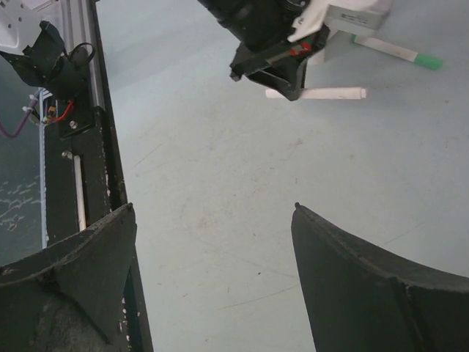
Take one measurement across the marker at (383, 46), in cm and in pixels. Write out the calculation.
Actual span ≈ 12.2 cm
Opposite edges: (352, 36), (440, 65)
Apparent span = √((440 - 352)² + (65 - 36)²) = 93 px
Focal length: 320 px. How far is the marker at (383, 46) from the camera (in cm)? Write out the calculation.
Distance = focal length · actual span / apparent span = 320 · 12.2 / 93 = 42.0 cm
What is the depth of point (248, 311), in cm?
37.8
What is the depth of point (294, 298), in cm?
36.8
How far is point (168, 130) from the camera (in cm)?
50.8
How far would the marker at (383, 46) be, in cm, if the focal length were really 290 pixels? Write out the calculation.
Distance = focal length · actual span / apparent span = 290 · 12.2 / 93 = 38.0 cm
